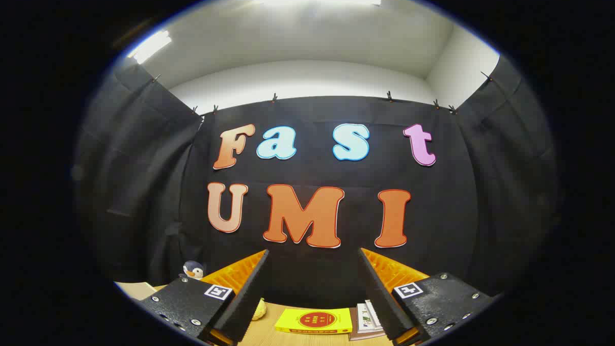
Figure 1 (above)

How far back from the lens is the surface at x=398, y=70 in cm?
about 150.8 centimetres

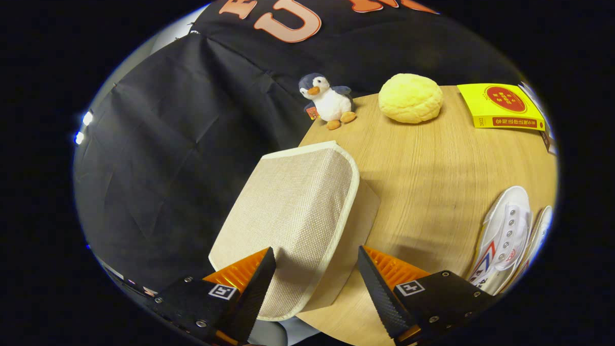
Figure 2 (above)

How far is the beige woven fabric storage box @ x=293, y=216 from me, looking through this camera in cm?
about 17.2 centimetres

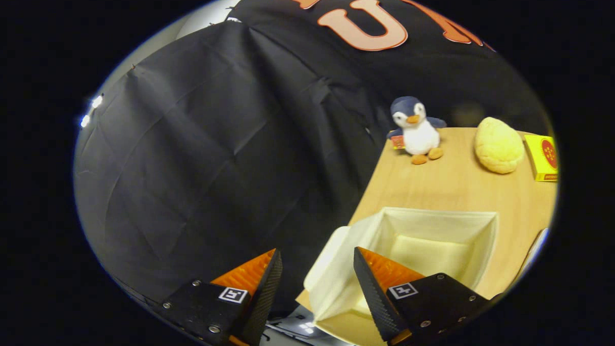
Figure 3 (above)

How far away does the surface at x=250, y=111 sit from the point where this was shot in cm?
about 63.8 centimetres

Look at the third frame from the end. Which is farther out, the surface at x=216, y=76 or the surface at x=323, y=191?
the surface at x=216, y=76

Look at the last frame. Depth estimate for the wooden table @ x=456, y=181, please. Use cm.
about 32.6 centimetres

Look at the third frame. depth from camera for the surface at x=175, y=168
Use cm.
about 48.0 centimetres

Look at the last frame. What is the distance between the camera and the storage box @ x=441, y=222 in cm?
about 21.4 centimetres

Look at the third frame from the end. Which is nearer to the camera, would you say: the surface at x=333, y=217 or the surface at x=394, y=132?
the surface at x=333, y=217

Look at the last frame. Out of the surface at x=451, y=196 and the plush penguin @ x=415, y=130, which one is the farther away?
the plush penguin @ x=415, y=130

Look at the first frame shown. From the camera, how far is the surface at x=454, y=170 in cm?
about 67.7 centimetres

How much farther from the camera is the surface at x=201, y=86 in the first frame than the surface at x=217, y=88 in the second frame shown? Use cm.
84.4 centimetres

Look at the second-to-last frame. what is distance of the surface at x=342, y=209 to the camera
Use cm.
about 17.4 centimetres

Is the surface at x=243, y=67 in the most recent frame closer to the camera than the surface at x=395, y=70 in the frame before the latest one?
no

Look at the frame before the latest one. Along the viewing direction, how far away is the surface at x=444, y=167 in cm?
about 25.1 centimetres

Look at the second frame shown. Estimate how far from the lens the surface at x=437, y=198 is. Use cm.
about 23.3 centimetres

